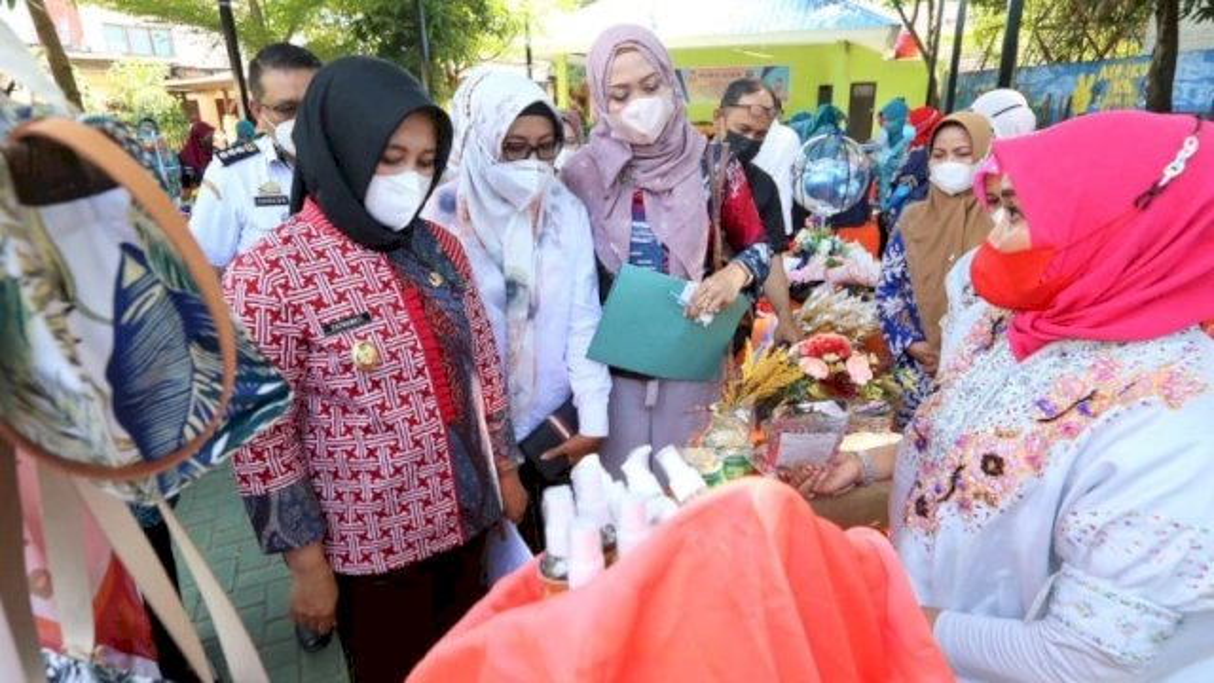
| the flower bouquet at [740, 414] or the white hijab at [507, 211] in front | flower bouquet |
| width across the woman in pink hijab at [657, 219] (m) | 0.35 |
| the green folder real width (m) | 0.26 |
